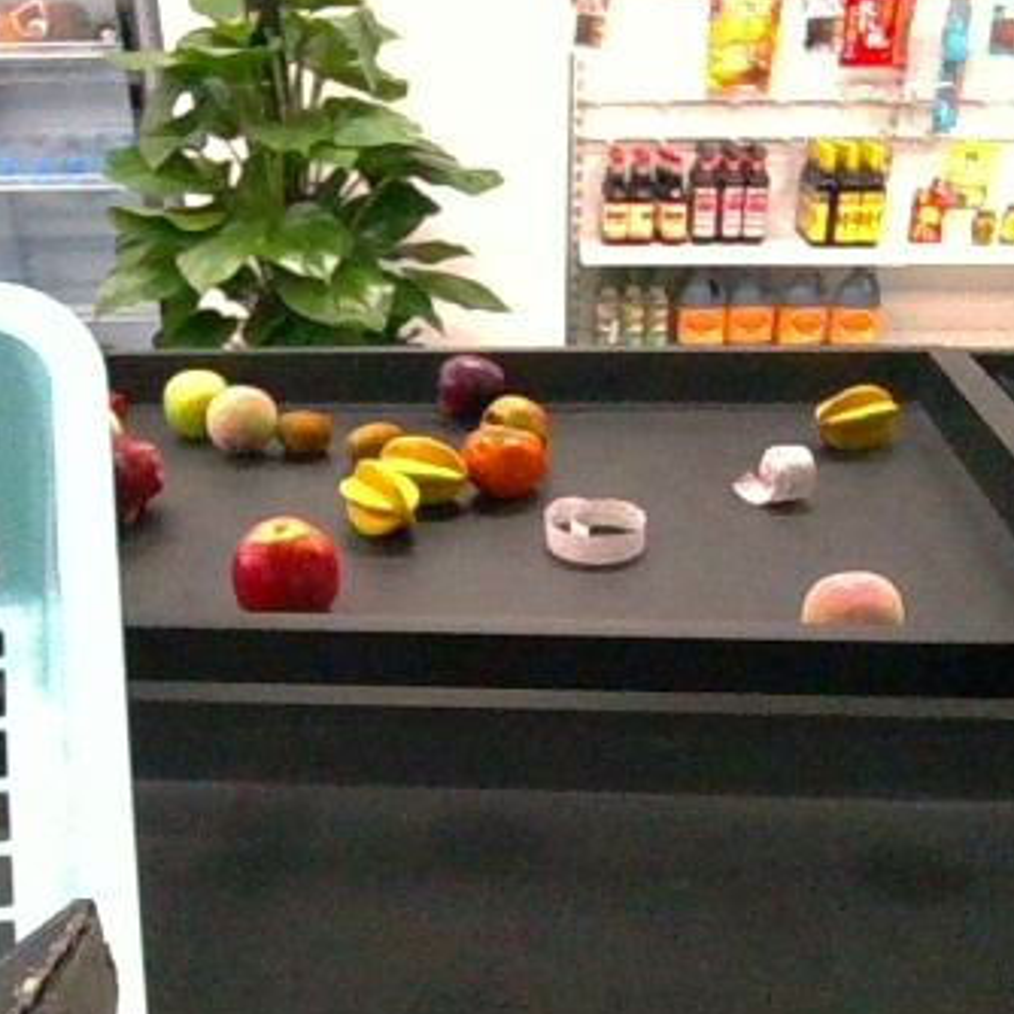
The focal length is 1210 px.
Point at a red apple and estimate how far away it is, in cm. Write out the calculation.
Location: (283, 563)
Edge pixels: (232, 564), (338, 564)
Size in pixels = 338 - 232 = 106 px
Physical size ≈ 9.0 cm
Depth = focal length × physical size / size in pixels = 1210 × 9.0 / 106 = 102.7 cm
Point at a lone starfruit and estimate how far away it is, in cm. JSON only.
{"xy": [863, 417], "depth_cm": 129.7}
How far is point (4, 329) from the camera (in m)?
0.372
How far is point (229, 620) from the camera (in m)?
0.935
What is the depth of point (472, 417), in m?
1.461
